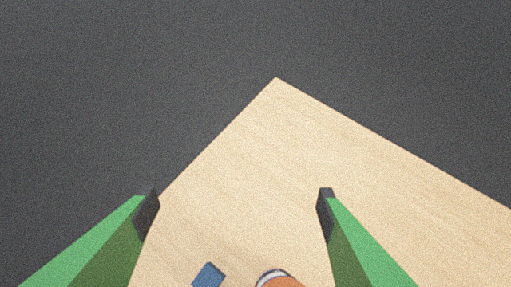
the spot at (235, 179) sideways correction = left 3 centimetres
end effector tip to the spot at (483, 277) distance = 44 centimetres
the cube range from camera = 29 centimetres
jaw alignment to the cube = left 6 centimetres, then down 22 centimetres
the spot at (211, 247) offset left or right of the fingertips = left 6 centimetres
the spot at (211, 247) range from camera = 34 centimetres
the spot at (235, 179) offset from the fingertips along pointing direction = 21 centimetres
